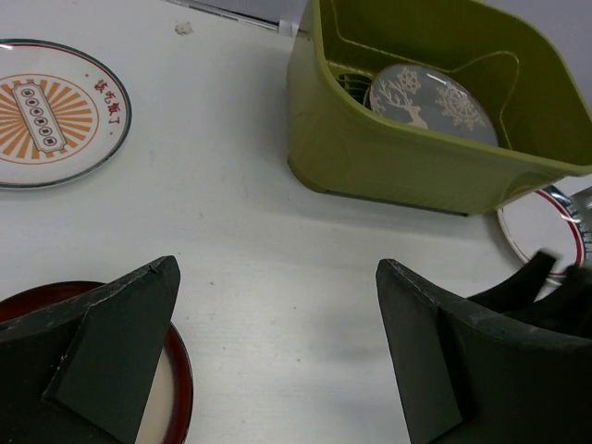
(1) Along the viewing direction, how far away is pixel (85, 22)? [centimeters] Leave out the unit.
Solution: 48.0
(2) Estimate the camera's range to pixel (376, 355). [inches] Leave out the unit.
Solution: 16.2
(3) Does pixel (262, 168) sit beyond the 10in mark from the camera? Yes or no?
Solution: Yes
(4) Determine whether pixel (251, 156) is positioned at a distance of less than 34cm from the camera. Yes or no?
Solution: No
